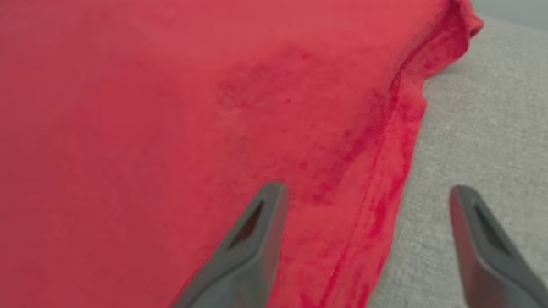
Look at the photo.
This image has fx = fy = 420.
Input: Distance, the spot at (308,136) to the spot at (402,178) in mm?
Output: 42 millimeters
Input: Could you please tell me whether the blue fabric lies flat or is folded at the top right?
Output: The fabric is actually red rather than blue, and it is bunched or folded at the top right.
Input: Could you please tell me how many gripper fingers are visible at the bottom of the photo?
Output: Two gripper fingers are visible.
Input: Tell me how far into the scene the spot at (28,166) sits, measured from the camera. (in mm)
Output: 162 millimeters
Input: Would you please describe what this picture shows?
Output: A piece of soft red fabric with a seam near its edge lies on a grey textured surface, with the grey tips of a gripper in the foreground.
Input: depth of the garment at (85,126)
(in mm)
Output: 167 millimeters
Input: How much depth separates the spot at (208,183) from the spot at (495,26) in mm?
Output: 112 millimeters
